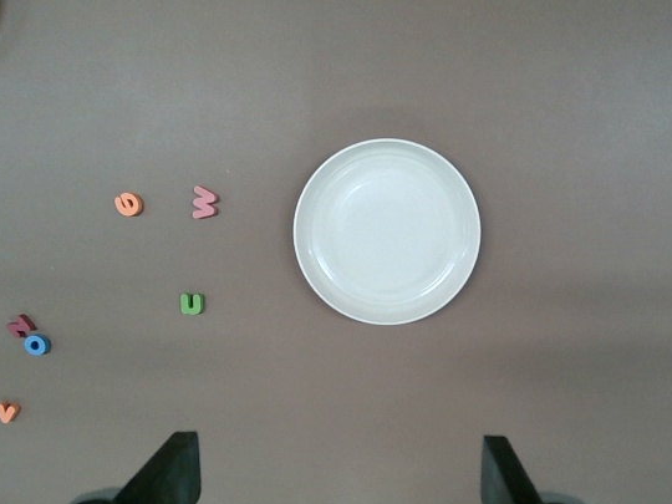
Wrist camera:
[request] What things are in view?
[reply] Plate, small coloured letters, gripper fingers
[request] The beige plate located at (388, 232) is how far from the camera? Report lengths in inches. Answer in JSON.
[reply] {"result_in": 20.8}
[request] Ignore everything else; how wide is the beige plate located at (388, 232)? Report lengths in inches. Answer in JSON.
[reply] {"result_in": 7.9}
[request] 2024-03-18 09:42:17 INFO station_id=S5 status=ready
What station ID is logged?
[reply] The logged station ID is S5.
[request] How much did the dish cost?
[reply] I can't tell its price from a photo.
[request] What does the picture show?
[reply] A round white plate and several small colourful letter-shaped pieces lie on a plain grey-brown surface, with dark gripper fingers at the bottom edge.
